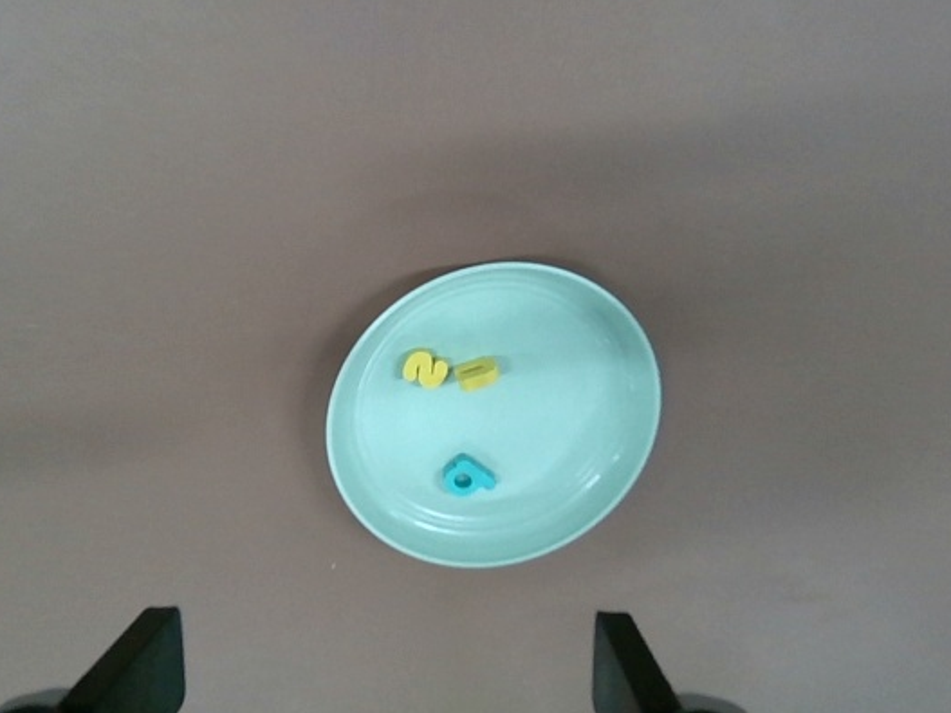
how far r the fingers from the blue plate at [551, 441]
Give it in centimetres. Reply in plain English. 29.1 centimetres, roughly.
